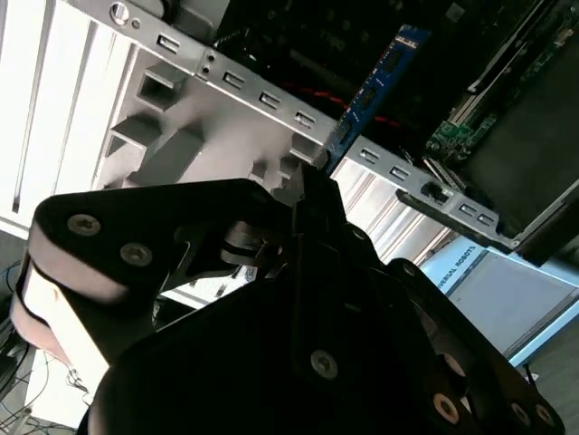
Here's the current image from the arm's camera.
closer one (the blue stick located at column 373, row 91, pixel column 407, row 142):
The blue stick located at column 373, row 91
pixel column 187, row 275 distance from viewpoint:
10.2cm
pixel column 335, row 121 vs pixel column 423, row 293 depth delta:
8.7cm
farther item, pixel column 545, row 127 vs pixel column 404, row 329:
Pixel column 545, row 127
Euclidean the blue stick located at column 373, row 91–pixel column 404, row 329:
10.4cm
